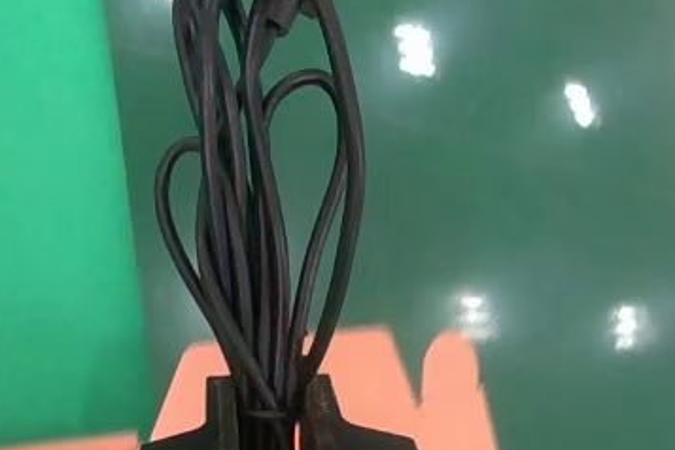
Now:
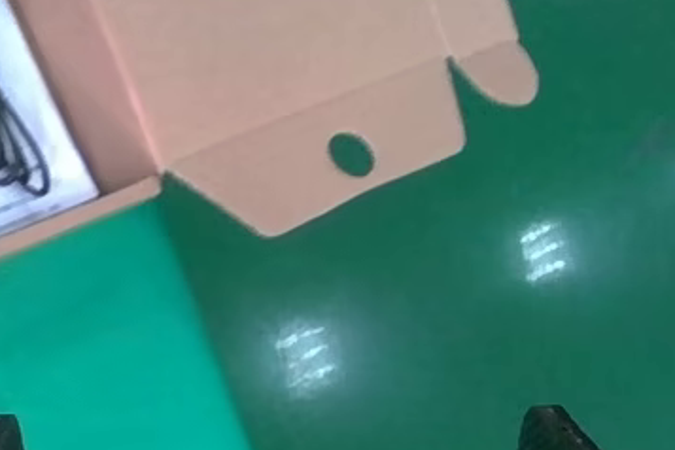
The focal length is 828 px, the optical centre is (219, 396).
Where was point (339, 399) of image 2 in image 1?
out of view
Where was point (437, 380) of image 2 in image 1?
out of view
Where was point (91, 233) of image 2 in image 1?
out of view
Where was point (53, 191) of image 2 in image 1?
out of view
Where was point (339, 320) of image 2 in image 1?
out of view
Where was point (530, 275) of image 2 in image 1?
out of view
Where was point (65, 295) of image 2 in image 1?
out of view
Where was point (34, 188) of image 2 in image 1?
out of view
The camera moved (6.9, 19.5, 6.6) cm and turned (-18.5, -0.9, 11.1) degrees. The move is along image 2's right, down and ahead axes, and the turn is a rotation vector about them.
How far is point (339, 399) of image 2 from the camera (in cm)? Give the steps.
In image 1: out of view, so can't triangulate
Depth ≈ 44.8 cm
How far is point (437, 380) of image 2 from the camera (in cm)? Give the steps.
In image 1: out of view, so can't triangulate
Depth ≈ 48.6 cm
